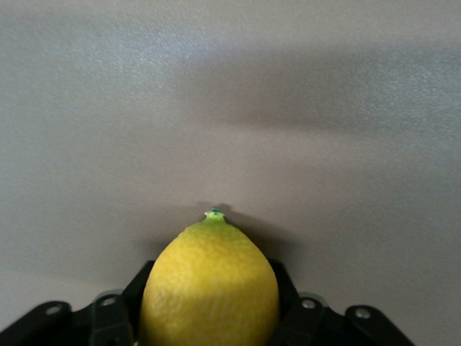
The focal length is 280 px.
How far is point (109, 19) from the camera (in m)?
0.120
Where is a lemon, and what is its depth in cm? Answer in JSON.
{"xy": [212, 290], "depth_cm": 10.3}
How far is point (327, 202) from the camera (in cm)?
13.8
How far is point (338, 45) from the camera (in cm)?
11.5
